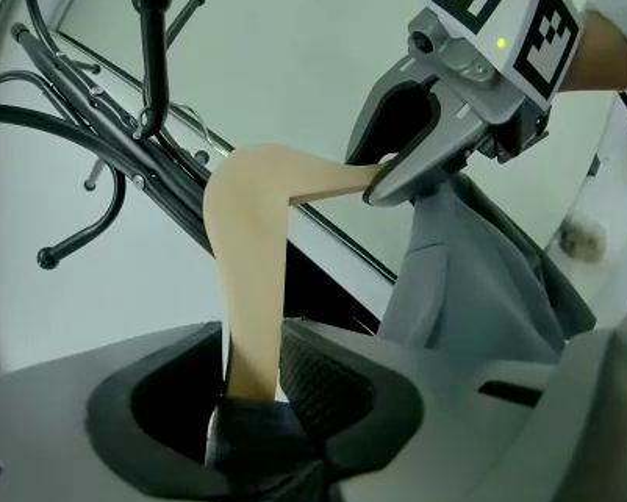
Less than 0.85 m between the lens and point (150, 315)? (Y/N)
Y
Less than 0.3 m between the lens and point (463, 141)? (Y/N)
Y
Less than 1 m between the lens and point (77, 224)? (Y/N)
Y
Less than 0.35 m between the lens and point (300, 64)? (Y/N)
N
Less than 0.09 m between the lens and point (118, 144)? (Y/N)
N
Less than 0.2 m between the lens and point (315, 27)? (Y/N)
N
